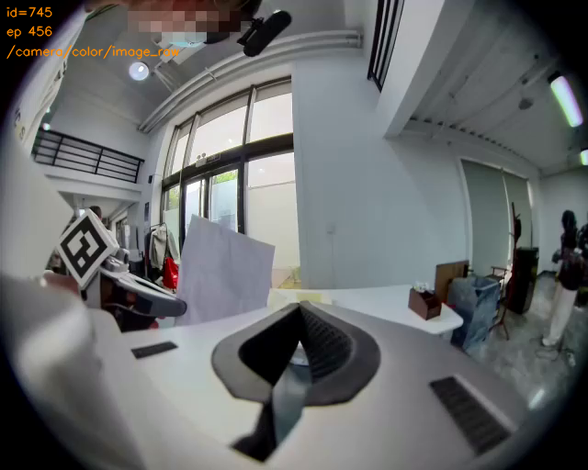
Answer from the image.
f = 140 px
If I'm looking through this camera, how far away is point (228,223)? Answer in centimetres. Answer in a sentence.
Point (228,223) lies at roughly 216 centimetres from the camera.
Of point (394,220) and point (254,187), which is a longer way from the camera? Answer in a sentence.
Of point (394,220) and point (254,187), the camera is farther from point (254,187).
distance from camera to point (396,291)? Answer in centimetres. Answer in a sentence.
The distance from the camera to point (396,291) is 80 centimetres.
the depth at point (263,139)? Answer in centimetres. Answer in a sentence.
Looking through the camera, point (263,139) is about 198 centimetres away.
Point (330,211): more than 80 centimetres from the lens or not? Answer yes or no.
yes
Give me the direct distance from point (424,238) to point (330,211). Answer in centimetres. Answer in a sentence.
The straight-line distance between point (424,238) and point (330,211) is 116 centimetres.
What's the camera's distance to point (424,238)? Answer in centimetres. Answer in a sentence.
The distance from the camera to point (424,238) is 126 centimetres.
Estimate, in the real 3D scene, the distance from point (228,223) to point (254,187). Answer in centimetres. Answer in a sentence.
The distance of point (228,223) from point (254,187) is about 73 centimetres.
